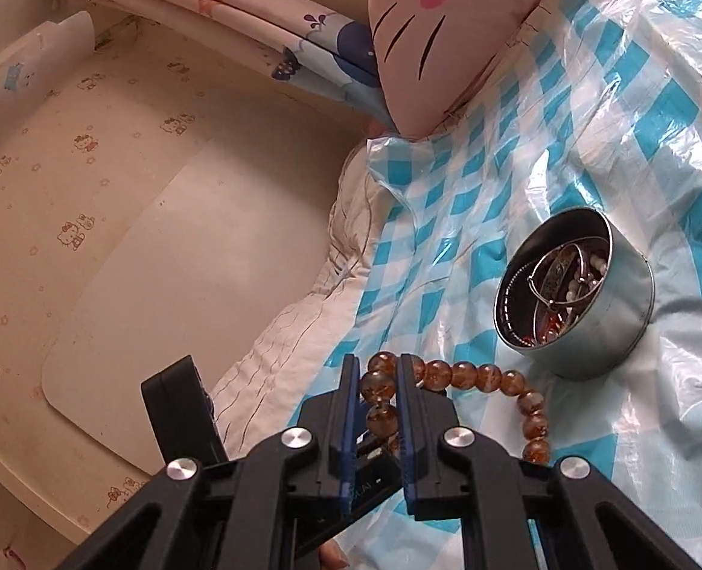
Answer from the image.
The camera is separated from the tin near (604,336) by 6.3 inches.
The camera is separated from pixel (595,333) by 6.3 inches.
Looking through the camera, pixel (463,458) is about 2.7 inches away.
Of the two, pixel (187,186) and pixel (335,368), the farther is pixel (187,186).
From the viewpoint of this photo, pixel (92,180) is 37.1 inches away.
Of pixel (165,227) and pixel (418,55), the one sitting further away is pixel (165,227).
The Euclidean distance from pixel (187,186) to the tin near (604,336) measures 45.2 inches.
